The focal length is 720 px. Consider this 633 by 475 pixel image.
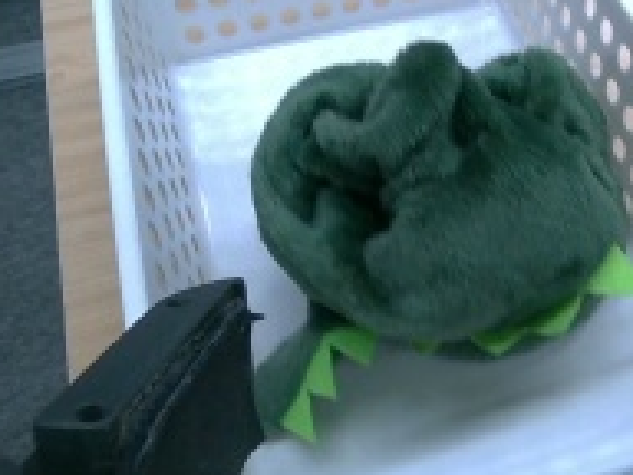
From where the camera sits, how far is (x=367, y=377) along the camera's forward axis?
243mm

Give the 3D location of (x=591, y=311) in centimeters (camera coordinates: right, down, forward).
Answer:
(9.9, 2.6, 24.5)

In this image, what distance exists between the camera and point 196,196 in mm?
293

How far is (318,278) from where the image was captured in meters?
0.192

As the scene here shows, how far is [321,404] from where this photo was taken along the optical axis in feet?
0.787

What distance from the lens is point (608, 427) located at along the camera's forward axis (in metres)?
0.221

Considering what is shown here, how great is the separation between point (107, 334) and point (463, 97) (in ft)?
0.505

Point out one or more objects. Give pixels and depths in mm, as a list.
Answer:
- toy [443,209]: 178 mm

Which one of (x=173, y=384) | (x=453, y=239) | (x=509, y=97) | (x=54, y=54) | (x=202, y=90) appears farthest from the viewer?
(x=54, y=54)

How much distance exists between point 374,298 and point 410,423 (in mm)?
68

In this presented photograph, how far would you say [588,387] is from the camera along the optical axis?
0.230 m

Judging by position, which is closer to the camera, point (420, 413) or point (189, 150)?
point (420, 413)

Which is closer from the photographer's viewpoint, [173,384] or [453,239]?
[173,384]

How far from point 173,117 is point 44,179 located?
0.885 m

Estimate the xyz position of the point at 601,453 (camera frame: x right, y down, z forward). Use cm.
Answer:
(9.2, 7.0, 21.7)

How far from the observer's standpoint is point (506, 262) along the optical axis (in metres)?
0.179

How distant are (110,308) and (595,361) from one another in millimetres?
175

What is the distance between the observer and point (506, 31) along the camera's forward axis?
1.081ft
